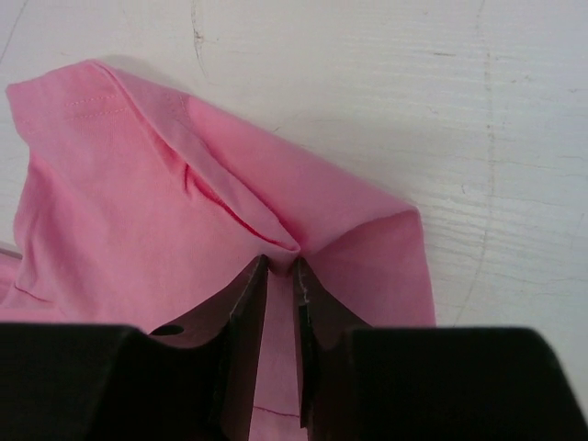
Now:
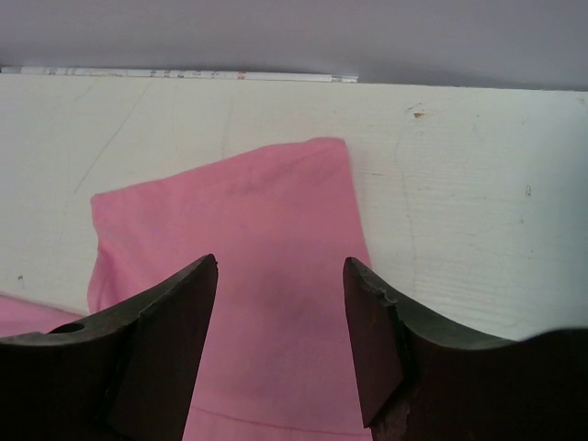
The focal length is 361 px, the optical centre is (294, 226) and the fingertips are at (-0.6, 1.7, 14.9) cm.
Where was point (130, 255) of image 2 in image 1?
[70, 178]
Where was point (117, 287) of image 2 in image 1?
[58, 220]
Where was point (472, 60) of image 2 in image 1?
out of view
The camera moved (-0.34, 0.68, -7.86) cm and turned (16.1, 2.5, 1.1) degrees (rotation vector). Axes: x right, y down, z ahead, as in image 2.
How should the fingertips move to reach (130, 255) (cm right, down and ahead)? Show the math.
Match in image 1: (70, 178)
Lens distortion: small
Without the rotation = (70, 178) rotated by (-16.1, -2.5, -1.1) degrees = (47, 285)
Parallax in x = 47 − 130 = -83 px
Pixels from centre = 47 − 294 = -247 px
Depth = (focal length × move right − pixels from centre × move ahead) / parallax = (361 × (-0.34) − (-247) × (-7.86)) / (-83) = (-122.74 − 1941.42) / (-83) = -2064.16 / (-83) = 24.9 cm
Right of the camera ≈ -11.4 cm
Down from the camera ≈ 2.1 cm
Offset = (right, down, depth) − fingertips = (-11.4, 2.1, 24.9) − (-0.6, 1.7, 14.9) = (-10.8, 0.4, 10.0) cm
Between the fingers? no
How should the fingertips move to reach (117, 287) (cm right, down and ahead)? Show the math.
Match in image 1: (58, 220)
Lens distortion: small
Without the rotation = (58, 220) rotated by (-16.1, -2.5, -1.1) degrees = (26, 330)
Parallax in x = 26 − 117 = -91 px
Pixels from centre = 26 − 294 = -268 px
Depth = (focal length × move right − pixels from centre × move ahead) / parallax = (361 × (-0.34) − (-268) × (-7.86)) / (-91) = (-122.74 − 2106.48) / (-91) = -2229.22 / (-91) = 24.5 cm
Right of the camera = (x − centre x) × depth / focal length = (117 − 294) × 24.5 / 361 = -12.0 cm
Down from the camera = (y − centre y) × depth / focal length = (287 − 226) × 24.5 / 361 = 4.1 cm
Offset = (right, down, depth) − fingertips = (-12.0, 4.1, 24.5) − (-0.6, 1.7, 14.9) = (-11.4, 2.4, 9.6) cm
Between the fingers? no
